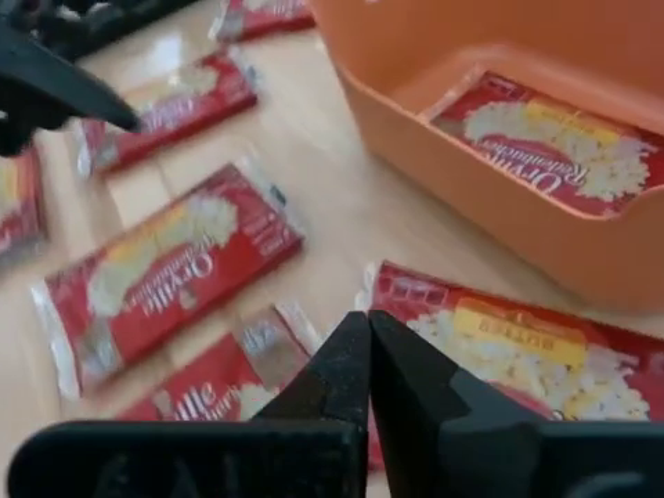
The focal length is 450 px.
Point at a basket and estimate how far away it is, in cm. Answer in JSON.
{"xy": [645, 61], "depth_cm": 27.2}
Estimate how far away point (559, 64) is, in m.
0.316
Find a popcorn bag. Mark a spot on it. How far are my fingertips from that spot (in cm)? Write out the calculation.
Where the fingertips would meet: pixel (365, 327), depth: about 10.9 cm
Popcorn bag: pixel (119, 302), depth: about 28.4 cm
Forward = object depth - fingertip depth = 28.4 - 10.9 = 17.5 cm
Right of the fingertips: about -13.9 cm
Down from the fingertips: about 1.4 cm
Total distance = sqrt(forward^2 + right^2 + down^2) = sqrt(17.5^2 + (-13.9)^2 + 1.4^2) = 22.4 cm
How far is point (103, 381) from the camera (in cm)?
26.8
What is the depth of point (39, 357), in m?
0.289
